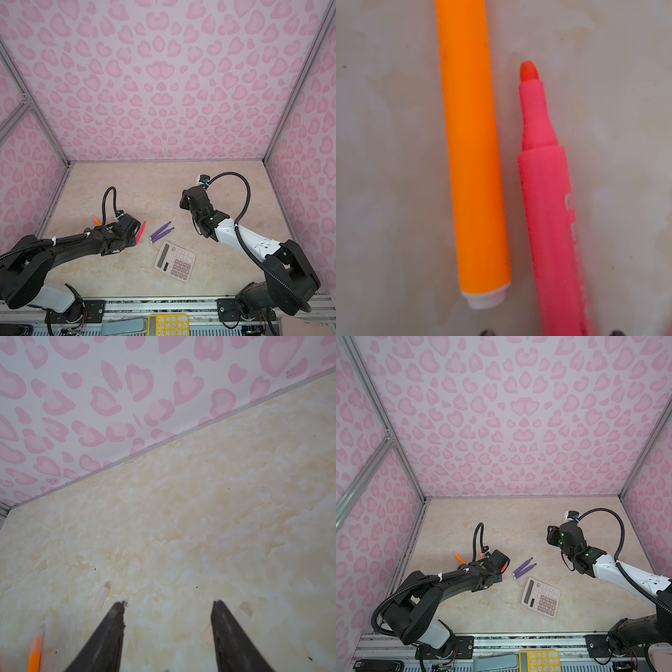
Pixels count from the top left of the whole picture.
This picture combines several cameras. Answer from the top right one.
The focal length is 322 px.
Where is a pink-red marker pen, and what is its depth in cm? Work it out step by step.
Pixel: (550, 228)
Edge pixels: (533, 263), (578, 256)
Size in the image = sqrt((578 - 533)^2 + (263 - 256)^2) = 46 px
Actual size: about 1.4 cm
Depth = focal length * actual size / size in the image = 322 * 1.4 / 46 = 9.8 cm
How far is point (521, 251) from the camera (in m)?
0.105
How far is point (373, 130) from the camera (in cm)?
10.5
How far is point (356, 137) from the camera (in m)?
0.105
